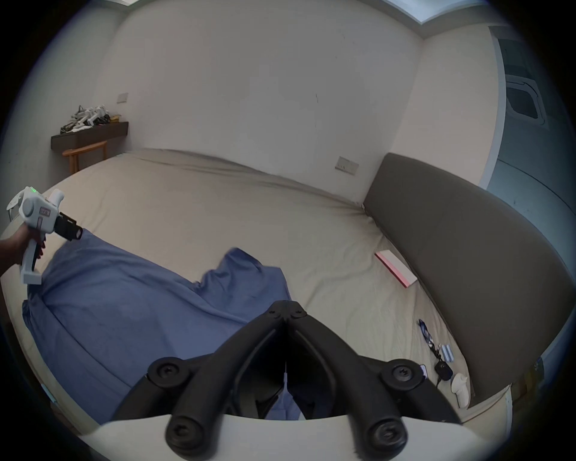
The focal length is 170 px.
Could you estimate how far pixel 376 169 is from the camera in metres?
1.191

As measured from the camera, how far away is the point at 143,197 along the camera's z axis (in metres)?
0.497

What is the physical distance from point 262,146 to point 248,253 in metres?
0.943

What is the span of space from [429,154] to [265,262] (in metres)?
1.080

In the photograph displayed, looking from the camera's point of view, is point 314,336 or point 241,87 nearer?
point 314,336

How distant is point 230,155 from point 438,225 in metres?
1.360

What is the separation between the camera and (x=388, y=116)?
96.3cm

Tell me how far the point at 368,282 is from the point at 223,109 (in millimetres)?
1347

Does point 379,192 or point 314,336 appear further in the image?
point 379,192

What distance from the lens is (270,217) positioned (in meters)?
0.674

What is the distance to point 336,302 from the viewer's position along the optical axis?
16.01 inches

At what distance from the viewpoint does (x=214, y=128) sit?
103.2cm

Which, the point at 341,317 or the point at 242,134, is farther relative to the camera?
the point at 242,134

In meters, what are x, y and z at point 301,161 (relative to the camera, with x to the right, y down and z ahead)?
(0.095, -0.509, 1.186)

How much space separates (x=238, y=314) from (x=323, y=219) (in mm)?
626

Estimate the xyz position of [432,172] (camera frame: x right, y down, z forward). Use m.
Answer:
(0.742, -0.302, 0.636)

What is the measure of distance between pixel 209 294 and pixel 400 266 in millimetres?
759

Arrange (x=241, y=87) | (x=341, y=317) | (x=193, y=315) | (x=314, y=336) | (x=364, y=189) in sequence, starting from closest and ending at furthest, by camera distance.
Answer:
1. (x=314, y=336)
2. (x=193, y=315)
3. (x=341, y=317)
4. (x=241, y=87)
5. (x=364, y=189)

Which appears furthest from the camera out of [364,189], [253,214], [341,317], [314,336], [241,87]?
[364,189]

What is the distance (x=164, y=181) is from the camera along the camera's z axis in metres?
0.649

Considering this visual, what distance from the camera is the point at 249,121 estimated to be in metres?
1.021

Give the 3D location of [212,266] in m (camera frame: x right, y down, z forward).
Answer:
(-0.184, 0.087, 0.382)

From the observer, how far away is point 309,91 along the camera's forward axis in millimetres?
912
